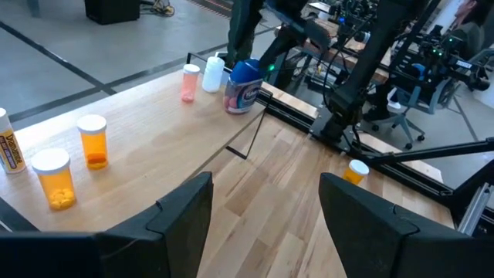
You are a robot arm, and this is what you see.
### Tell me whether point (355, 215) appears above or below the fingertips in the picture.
Below.

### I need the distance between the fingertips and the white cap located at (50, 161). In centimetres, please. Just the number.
20.8

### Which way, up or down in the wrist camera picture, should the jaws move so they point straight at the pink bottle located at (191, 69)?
up

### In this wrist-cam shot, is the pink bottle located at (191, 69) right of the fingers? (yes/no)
No.

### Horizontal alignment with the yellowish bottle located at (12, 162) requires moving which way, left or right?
left

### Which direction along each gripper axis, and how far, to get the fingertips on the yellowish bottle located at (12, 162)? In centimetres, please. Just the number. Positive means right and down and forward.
[-25.2, 5.2, 13.3]

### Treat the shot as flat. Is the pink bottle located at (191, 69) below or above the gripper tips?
Above.

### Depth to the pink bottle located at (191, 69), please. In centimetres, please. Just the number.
41.5

